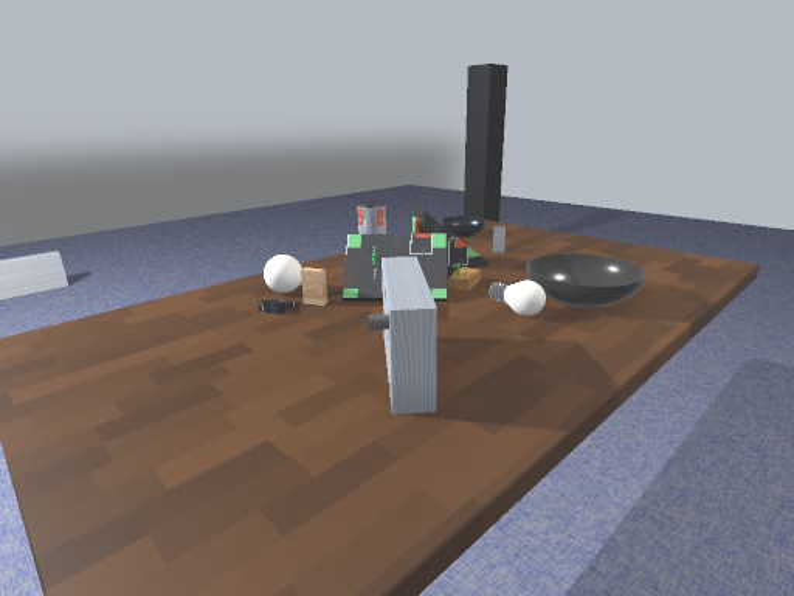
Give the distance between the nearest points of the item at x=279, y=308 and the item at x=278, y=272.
17 mm.
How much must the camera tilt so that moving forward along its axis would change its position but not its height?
21 deg.
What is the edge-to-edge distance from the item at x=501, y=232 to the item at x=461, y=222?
110 mm.
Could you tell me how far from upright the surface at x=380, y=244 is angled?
43 deg.
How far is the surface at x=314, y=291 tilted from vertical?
0 deg.
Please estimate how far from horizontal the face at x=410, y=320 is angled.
90 deg.
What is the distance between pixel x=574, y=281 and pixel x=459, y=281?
201 mm.
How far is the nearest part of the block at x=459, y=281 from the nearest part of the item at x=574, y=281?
94 mm.
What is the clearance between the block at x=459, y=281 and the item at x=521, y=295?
73 mm.
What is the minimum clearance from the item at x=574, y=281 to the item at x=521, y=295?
11 mm.
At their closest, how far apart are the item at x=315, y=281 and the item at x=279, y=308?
10 mm.
